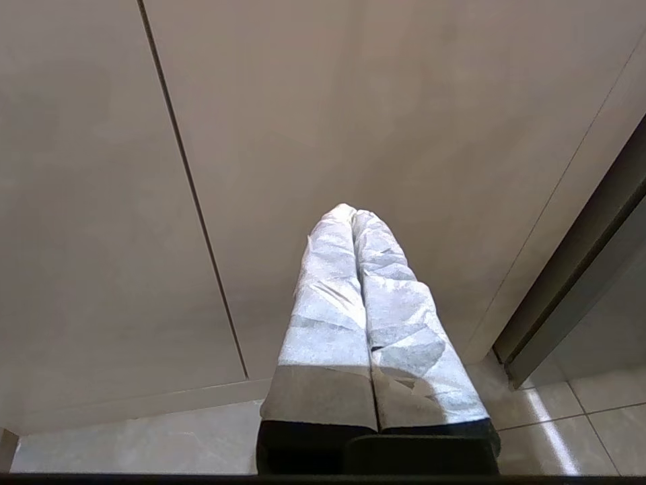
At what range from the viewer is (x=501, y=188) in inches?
22.92

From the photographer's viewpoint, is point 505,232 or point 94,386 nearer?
point 505,232

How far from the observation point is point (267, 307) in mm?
690

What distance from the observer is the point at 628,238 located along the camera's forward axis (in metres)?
0.619

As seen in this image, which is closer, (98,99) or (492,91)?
(98,99)

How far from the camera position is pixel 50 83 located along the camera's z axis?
361 millimetres

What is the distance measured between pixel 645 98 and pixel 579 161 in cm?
9.5

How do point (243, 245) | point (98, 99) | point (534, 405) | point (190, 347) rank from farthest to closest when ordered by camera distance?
point (534, 405) → point (190, 347) → point (243, 245) → point (98, 99)

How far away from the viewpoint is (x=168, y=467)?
877 millimetres

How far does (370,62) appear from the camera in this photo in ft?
1.339

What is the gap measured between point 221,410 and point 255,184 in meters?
0.648

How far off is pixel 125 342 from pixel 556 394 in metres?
0.919

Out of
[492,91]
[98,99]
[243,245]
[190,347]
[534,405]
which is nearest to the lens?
[98,99]

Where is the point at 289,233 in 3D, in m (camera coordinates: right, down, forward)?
(-0.043, -0.013, 0.567)

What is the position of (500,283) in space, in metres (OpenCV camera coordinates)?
(0.311, 0.072, 0.776)

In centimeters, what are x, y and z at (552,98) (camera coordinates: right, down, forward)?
(25.1, -15.7, 48.3)

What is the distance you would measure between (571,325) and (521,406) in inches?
12.18

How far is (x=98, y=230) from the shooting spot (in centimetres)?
49.7

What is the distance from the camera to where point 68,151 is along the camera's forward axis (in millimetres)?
412

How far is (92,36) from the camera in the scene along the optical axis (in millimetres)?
341

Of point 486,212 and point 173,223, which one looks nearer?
point 173,223

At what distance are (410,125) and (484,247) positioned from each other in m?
0.288

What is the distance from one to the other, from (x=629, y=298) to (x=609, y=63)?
1.367 feet
